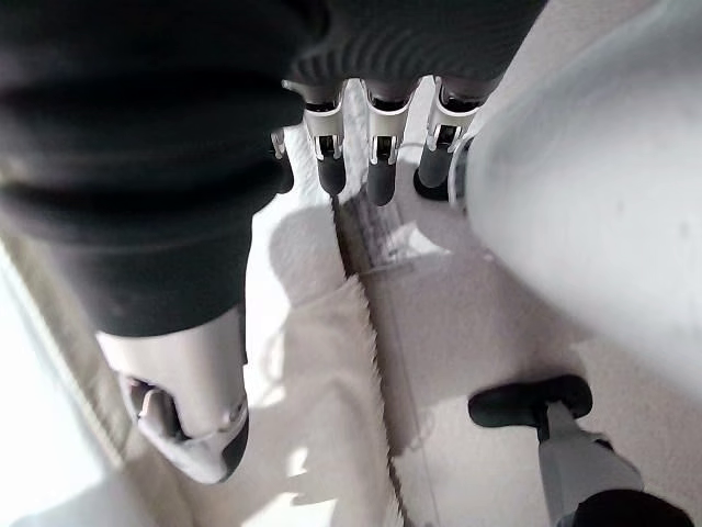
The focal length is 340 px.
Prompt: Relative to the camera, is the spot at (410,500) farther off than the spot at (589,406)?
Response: Yep.

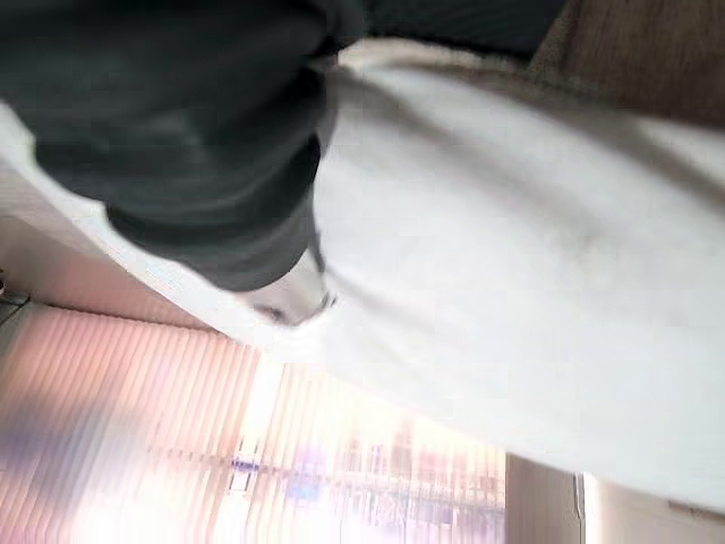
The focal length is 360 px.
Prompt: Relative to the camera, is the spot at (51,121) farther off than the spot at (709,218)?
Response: Nope.

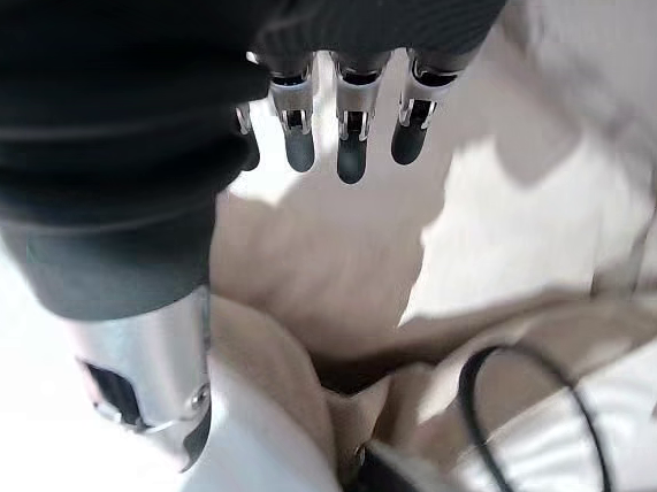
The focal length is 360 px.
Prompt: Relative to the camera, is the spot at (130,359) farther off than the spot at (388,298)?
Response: Nope.

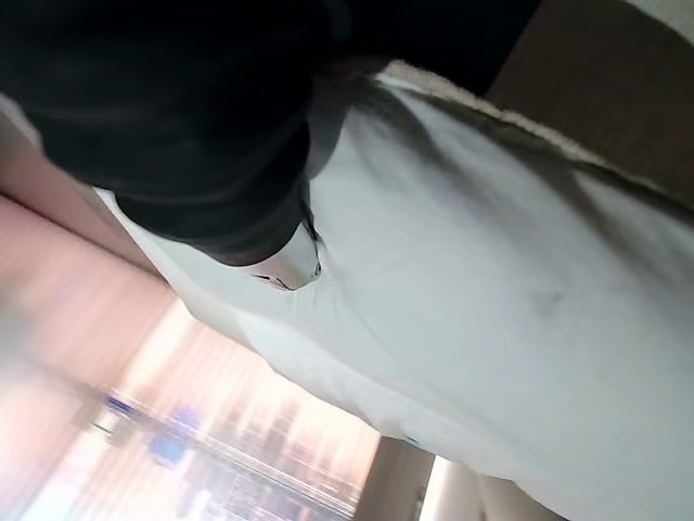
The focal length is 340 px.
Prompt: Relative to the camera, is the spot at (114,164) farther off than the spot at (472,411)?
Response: Nope.

